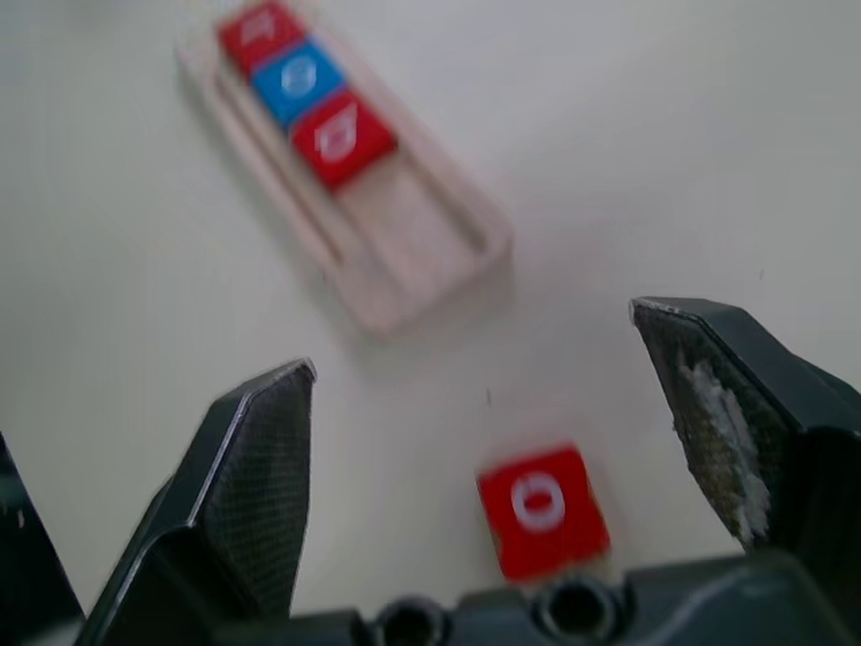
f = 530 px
<question>camera to the blue block @ (303, 77) distance pls
[cm] Just the number.</question>
<answer>19.7</answer>
<question>1 cm wide hole, the blue block @ (303, 77) pass or not
Return a boolean.</question>
<answer>false</answer>
<question>Calculate the distance from the wooden tray @ (401, 236) to the blue block @ (303, 77). [cm] Just the number.</question>
<answer>7.5</answer>
<question>How far is the wooden tray @ (401, 236) from me, looking through this camera? [cm] Just the number.</question>
<answer>17.8</answer>
